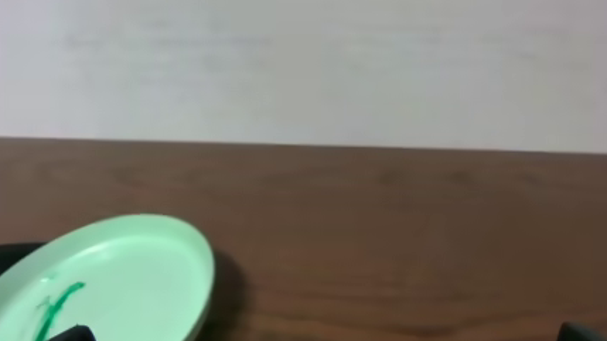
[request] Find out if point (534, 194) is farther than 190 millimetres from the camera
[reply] yep
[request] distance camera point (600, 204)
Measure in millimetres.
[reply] 462 millimetres
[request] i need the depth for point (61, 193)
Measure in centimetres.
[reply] 54.4 centimetres
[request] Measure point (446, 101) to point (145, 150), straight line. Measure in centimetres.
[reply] 40.8 centimetres
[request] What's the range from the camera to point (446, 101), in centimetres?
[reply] 57.5 centimetres
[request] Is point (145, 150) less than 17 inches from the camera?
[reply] nope
